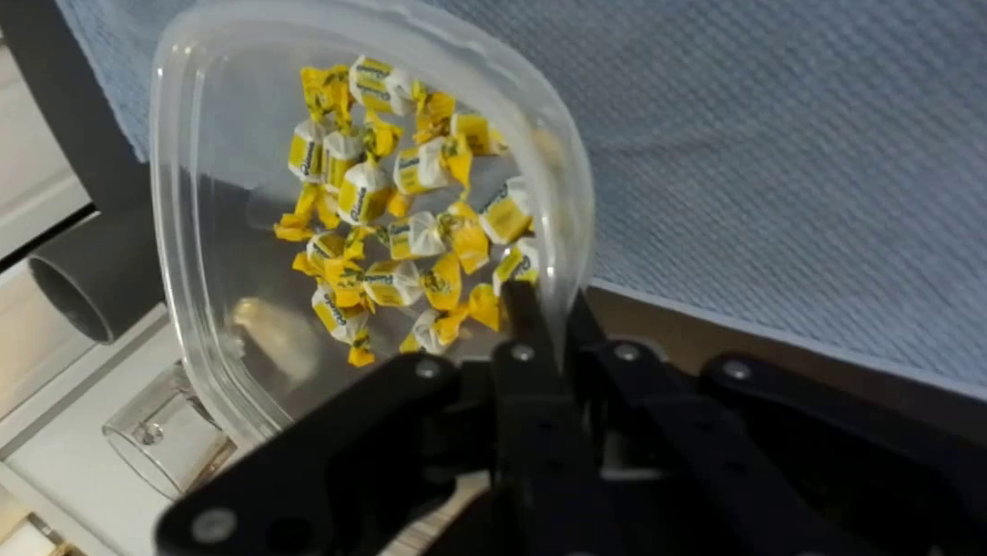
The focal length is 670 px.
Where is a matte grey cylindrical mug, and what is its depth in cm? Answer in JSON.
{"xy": [96, 265], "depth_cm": 48.4}
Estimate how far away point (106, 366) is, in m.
2.177
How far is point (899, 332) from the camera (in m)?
0.263
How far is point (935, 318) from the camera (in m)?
0.251
